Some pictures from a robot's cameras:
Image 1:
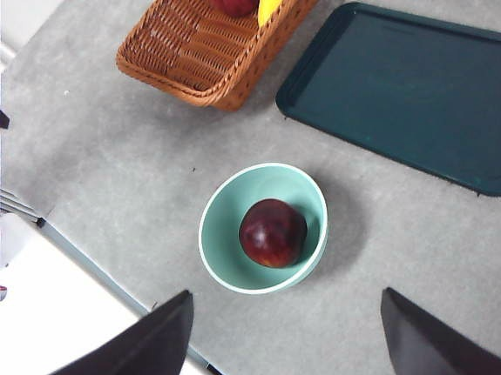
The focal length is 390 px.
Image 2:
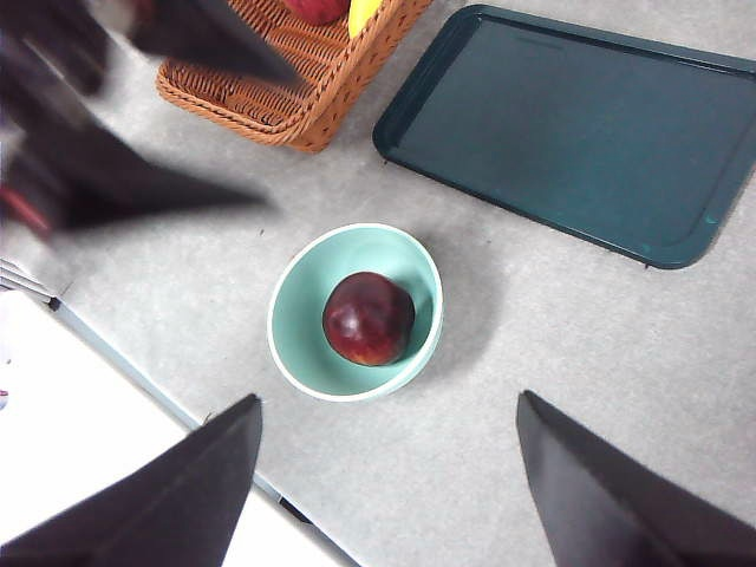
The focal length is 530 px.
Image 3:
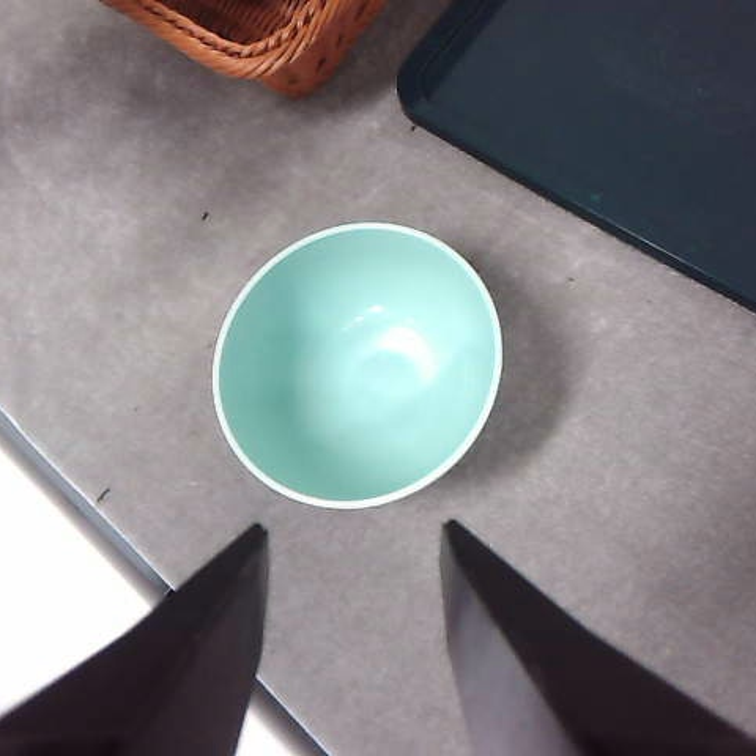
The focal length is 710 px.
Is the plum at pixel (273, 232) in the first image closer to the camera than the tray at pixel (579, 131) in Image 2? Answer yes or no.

yes

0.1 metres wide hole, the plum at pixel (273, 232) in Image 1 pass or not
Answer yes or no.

yes

